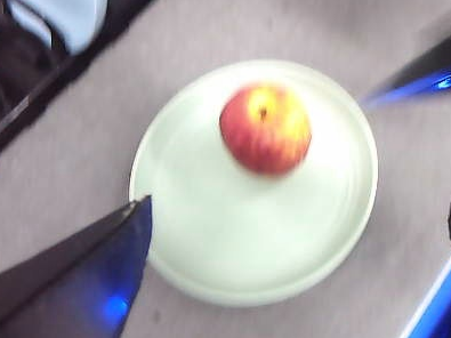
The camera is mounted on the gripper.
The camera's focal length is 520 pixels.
the green plate near (215, 252) depth (from camera) ... 41.1 cm
the apple near (266, 128) → the green plate near (215, 252) length ... 11.3 cm
width (the apple near (266, 128)) ... 7.4 cm
the apple near (266, 128) distance from lens ... 37.9 cm
